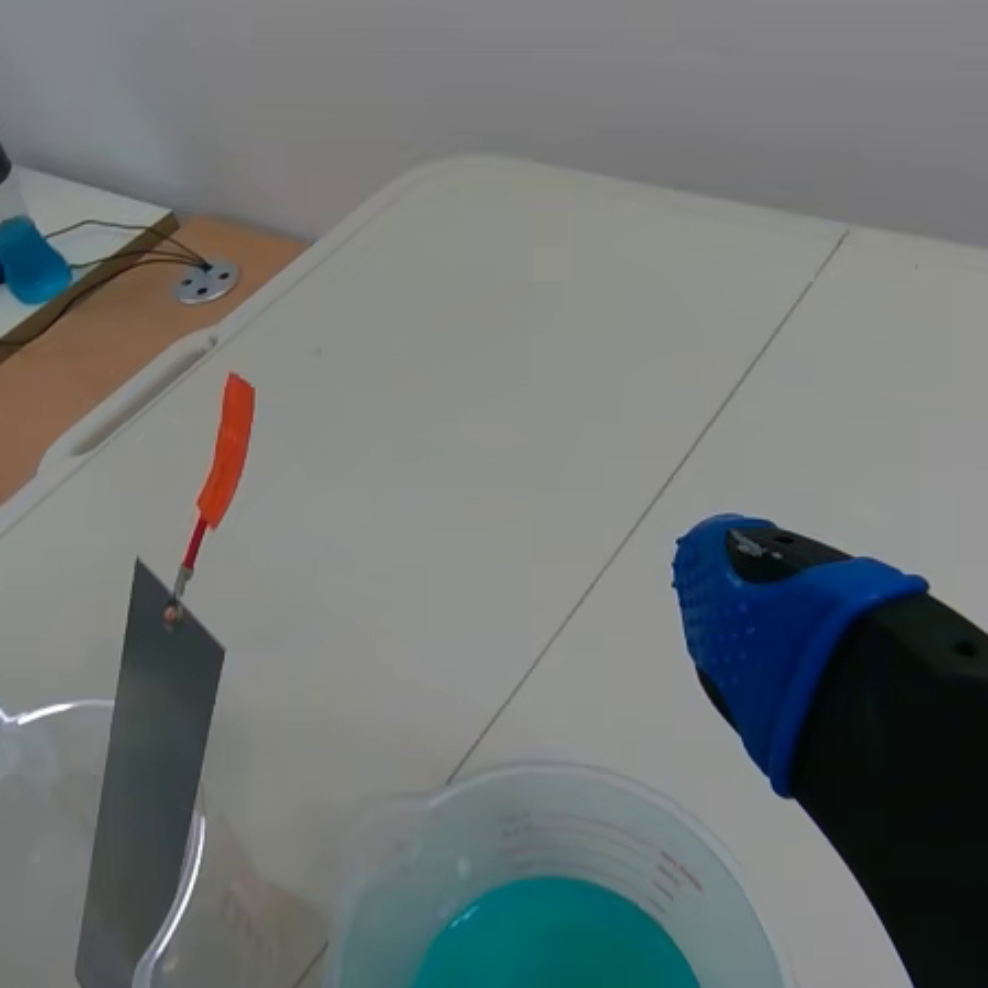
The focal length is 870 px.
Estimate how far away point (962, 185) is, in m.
0.514
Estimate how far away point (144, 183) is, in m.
1.043
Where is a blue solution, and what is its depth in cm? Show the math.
Pixel: (551, 967)
Endpoints: (421, 967), (687, 967)
Apparent span = 687 - 421 = 266 px
Physical span: about 6.9 cm
Depth = focal length * physical span / apparent span = 870 * 6.9 / 266 = 22.6 cm
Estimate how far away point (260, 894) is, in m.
0.290
